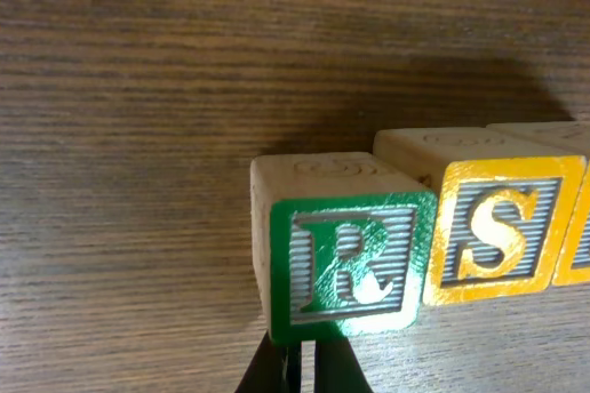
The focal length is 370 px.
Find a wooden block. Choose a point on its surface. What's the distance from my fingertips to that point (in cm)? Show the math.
Where the fingertips would meet: pixel (290, 337), depth ~ 9.5 cm
Wooden block: pixel (343, 215), depth ~ 6.0 cm
Forward = object depth - fingertip depth = 6.0 - 9.5 = -3.5 cm
Right of the fingertips ~ 0.9 cm
Down from the fingertips ~ -3.2 cm
Total distance = sqrt(forward**2 + right**2 + down**2) = sqrt((-3.5)**2 + 0.9**2 + (-3.2)**2) = 4.8 cm
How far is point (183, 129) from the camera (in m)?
0.082
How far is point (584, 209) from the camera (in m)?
0.072
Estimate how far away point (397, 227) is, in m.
0.063
